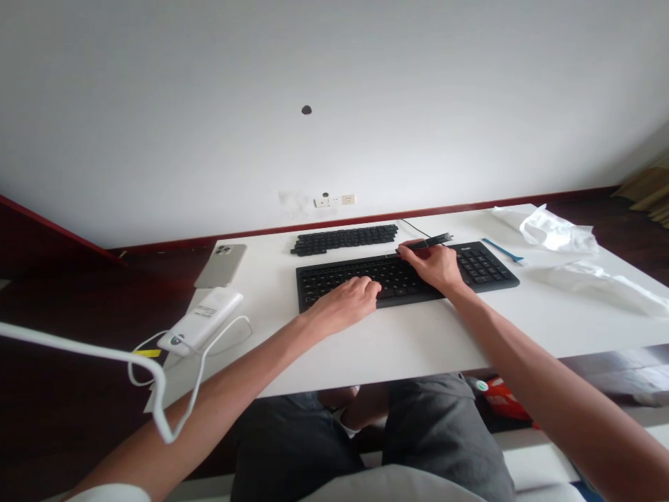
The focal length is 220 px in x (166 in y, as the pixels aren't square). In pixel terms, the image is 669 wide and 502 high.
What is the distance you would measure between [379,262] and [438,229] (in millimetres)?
212

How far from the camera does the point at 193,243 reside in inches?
67.01

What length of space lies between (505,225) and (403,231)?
0.250 m

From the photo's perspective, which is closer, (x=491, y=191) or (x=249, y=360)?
(x=249, y=360)

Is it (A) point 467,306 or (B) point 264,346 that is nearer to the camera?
(B) point 264,346

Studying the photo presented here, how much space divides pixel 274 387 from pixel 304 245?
0.363 metres

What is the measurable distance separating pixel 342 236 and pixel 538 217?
1.567ft

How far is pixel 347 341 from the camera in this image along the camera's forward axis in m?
0.359

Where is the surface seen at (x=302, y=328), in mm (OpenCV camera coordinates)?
(-46, 147, 313)

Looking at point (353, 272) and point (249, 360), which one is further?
point (353, 272)

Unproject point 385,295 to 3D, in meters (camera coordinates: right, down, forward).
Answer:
(0.097, 0.113, 0.411)

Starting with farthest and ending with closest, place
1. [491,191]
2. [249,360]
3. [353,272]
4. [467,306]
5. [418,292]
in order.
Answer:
[491,191]
[353,272]
[418,292]
[467,306]
[249,360]

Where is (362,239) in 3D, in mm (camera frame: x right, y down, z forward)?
(70, -38, 542)

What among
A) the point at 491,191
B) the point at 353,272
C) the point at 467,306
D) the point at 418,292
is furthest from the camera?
the point at 491,191

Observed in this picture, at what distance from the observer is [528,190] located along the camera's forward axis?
56.46 inches

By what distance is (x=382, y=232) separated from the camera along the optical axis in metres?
0.555

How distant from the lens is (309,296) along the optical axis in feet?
1.412

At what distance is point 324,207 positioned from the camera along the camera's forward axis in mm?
1473

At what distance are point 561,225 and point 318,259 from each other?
1.963 ft

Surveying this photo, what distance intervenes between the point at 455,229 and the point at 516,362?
379 mm

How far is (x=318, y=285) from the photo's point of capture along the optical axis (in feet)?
1.469

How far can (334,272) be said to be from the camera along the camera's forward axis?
18.25 inches

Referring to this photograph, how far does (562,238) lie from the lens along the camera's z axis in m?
0.481
